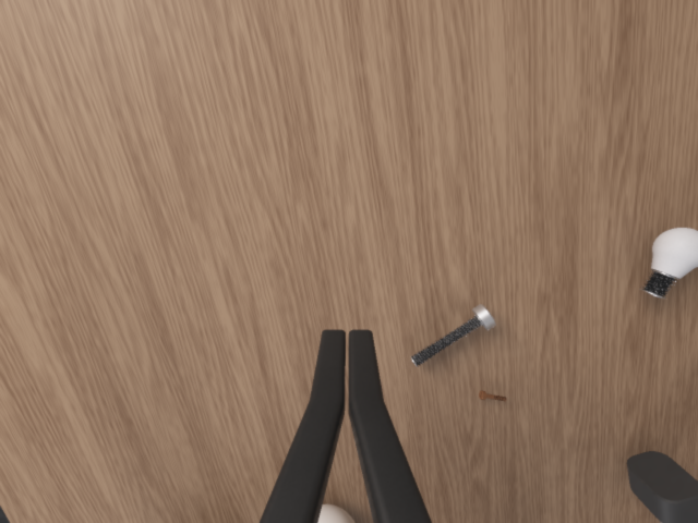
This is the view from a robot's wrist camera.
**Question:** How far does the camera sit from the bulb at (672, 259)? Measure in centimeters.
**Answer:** The camera is separated from the bulb at (672, 259) by 19.9 cm.

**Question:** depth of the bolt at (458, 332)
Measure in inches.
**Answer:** In camera coordinates, the bolt at (458, 332) has a depth of 8.5 in.

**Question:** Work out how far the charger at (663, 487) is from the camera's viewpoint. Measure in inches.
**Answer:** Relative to the camera, the charger at (663, 487) sits at a depth of 9.2 in.

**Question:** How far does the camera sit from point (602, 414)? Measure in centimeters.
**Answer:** Along the camera's viewing axis, point (602, 414) is 24.8 cm out.

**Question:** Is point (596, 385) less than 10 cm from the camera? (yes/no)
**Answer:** No

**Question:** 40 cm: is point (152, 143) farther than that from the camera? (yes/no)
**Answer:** No

